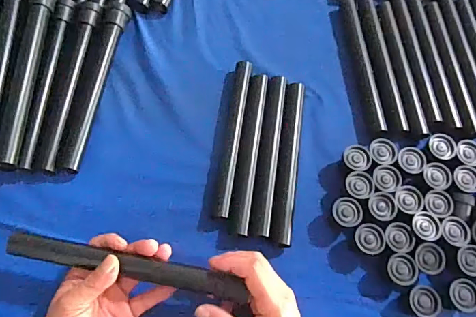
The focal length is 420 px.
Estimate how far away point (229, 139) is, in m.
0.53
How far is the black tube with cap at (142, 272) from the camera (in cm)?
42.9
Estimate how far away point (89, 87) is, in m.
0.53
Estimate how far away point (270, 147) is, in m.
0.53
